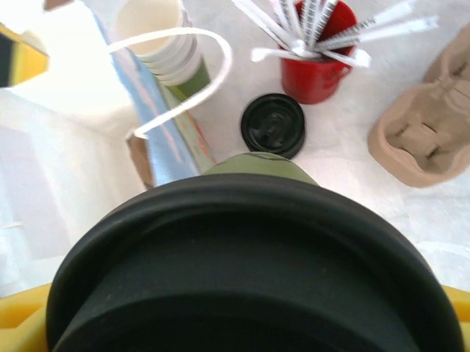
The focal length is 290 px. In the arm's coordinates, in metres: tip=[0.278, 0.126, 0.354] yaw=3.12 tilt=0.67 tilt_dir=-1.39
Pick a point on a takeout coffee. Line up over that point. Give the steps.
Takeout coffee: pixel (253, 265)
Where the gripper would land: (236, 285)
Offset right in the image ≈ 0.010 m
Offset up in the image ≈ 0.011 m
Image right, in the arm's axes = (cos(yaw), sin(yaw)) = (cos(3.12), sin(3.12)) = (-1.000, 0.022)
Image up, in the arm's axes = (-sin(yaw), cos(yaw)) = (-0.022, -1.000)
Move = offset right × image right + offset up × image up = 0.010 × (-1.000, 0.022) + 0.011 × (-0.022, -1.000) = (-0.010, -0.011) m
Goal = tip + move = (0.278, 0.126) + (-0.010, -0.011) = (0.268, 0.115) m
Length of the move = √((-0.010)² + (-0.011)²) = 0.015 m
Already lined up (within 0.02 m)? 0.015 < 0.02, so yes
